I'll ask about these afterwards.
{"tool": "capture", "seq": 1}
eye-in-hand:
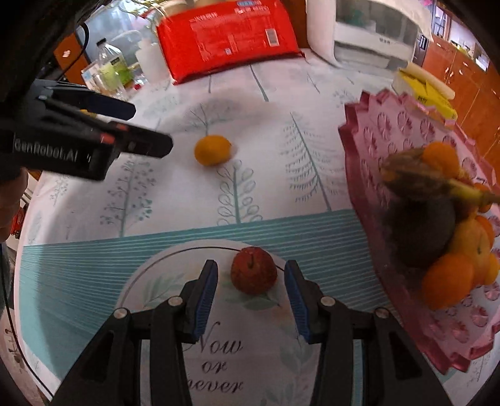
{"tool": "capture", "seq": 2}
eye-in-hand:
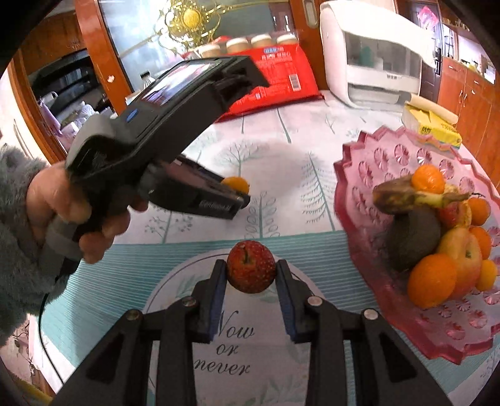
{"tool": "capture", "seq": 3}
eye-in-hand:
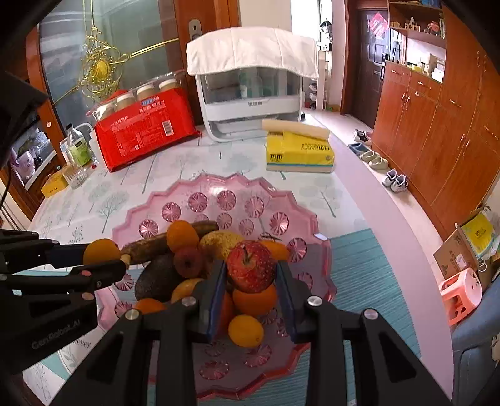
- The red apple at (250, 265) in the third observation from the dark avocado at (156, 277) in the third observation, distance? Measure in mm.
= 134
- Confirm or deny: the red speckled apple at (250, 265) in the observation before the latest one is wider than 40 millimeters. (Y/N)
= N
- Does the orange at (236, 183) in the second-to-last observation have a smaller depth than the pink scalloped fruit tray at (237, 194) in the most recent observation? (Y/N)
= Y
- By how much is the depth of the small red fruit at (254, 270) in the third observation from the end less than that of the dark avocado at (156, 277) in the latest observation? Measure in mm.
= 66
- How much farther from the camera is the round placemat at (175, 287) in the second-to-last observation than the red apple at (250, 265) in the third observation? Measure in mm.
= 82
